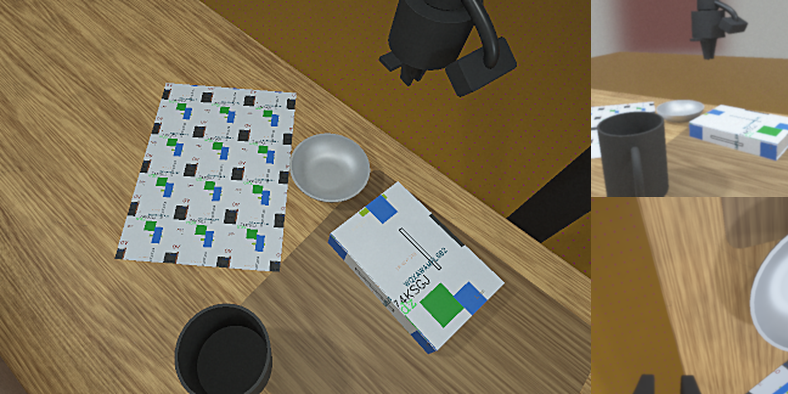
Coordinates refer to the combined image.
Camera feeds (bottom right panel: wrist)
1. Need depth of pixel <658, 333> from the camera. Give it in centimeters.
about 90.5 centimeters
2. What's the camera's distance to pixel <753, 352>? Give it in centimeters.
about 23.5 centimeters
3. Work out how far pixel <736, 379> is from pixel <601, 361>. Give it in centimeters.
about 82.9 centimeters
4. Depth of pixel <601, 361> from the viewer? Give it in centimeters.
about 93.1 centimeters
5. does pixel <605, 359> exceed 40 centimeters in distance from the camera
yes
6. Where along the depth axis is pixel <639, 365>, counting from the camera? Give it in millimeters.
about 954 millimeters
